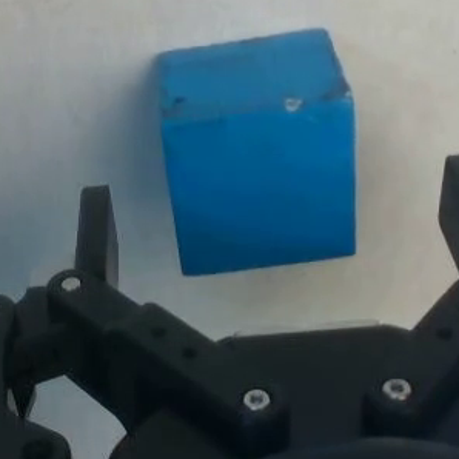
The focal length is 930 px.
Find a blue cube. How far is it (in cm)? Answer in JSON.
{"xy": [256, 111], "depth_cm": 23.7}
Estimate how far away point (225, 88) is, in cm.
25.0
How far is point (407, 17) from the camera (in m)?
0.275
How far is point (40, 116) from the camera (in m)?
0.294
